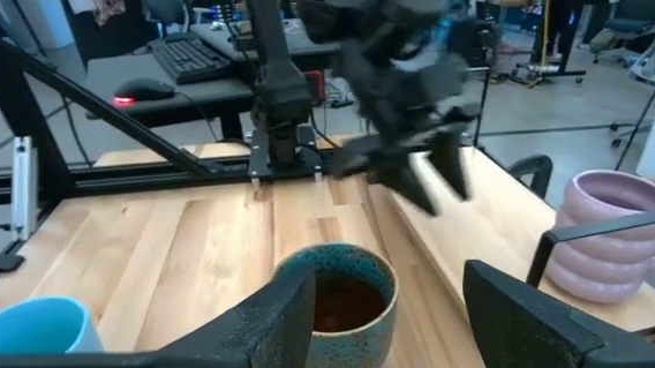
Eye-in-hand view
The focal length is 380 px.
Query: How far should you strafe to line up with the speckled dark mug located at (346, 357)?
Result: 1.9 centimetres to the left
Query: How far should you strafe to line up with the lilac mug located at (600, 264)?
Options: 20.5 centimetres to the left | 20.5 centimetres to the right
Result: 20.5 centimetres to the right
Query: How far is the lilac mug located at (600, 264) beyond where the jaws currently end, along the gripper axis?
Options: 28.5 centimetres | 19.7 centimetres | 9.4 centimetres | 13.6 centimetres
Result: 19.7 centimetres
Query: Is the speckled dark mug located at (346, 357) still farther away than 20 centimetres along the line the tool tip is pointing?
Options: Yes | No
Result: No
